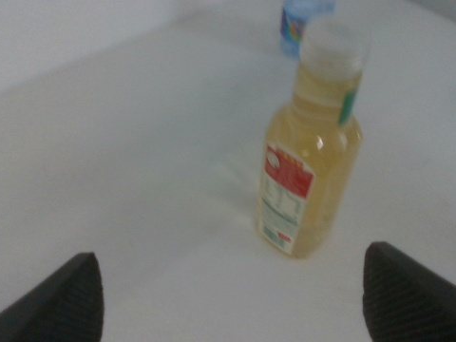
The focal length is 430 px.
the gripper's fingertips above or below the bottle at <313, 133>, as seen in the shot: below
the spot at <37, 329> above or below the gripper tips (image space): below
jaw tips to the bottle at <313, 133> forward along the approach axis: 17 centimeters
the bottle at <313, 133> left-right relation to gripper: right
